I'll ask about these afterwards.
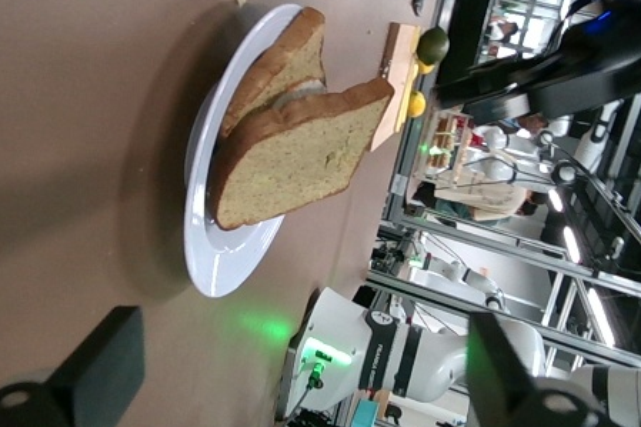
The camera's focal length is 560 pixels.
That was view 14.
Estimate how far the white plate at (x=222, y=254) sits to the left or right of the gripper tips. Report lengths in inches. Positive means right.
-3.0
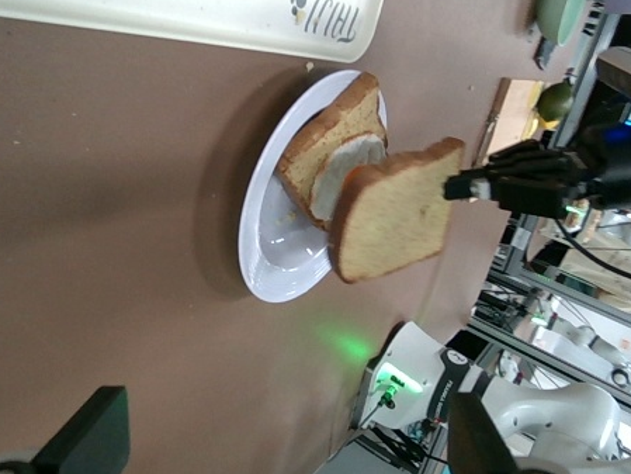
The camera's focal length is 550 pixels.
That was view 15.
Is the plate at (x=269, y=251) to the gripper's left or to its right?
left
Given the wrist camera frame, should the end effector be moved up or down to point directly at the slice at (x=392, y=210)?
up
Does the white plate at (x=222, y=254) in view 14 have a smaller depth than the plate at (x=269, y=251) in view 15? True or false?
True
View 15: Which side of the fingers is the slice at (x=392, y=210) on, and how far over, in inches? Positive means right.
+2.8
